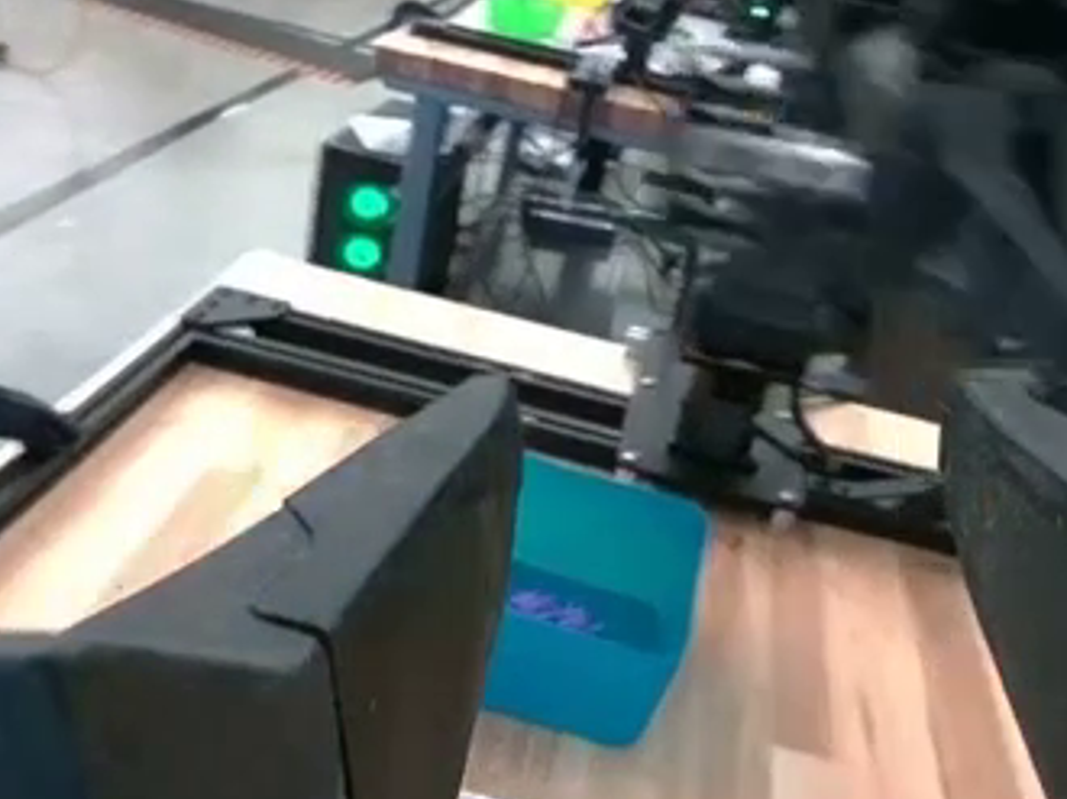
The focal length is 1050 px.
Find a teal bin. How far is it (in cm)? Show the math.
Pixel: (609, 545)
Edge pixels: (574, 732), (620, 484)
Size in pixels = sqrt((620 - 574)^2 + (732 - 484)^2) = 252 px
Actual size: about 13.3 cm
Depth = focal length * actual size / size in pixels = 1050 * 13.3 / 252 = 55.4 cm
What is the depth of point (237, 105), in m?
3.960
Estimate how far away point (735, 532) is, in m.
0.684
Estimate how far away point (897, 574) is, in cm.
68.1
